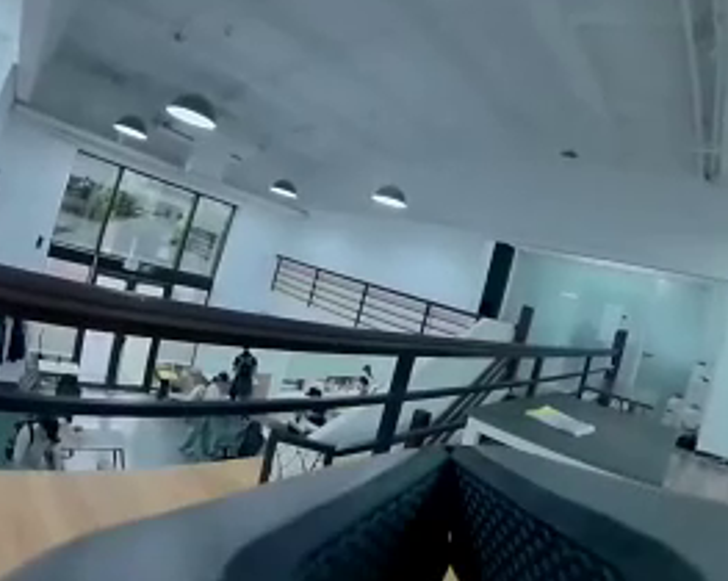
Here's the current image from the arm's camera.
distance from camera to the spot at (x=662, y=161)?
416.2 cm.
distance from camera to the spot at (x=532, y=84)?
370.8 cm.
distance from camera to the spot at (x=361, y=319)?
694.8 cm.
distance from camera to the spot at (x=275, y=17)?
388.4 cm.
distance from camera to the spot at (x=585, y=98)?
358.4 cm.
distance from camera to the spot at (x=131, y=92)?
598.8 cm.
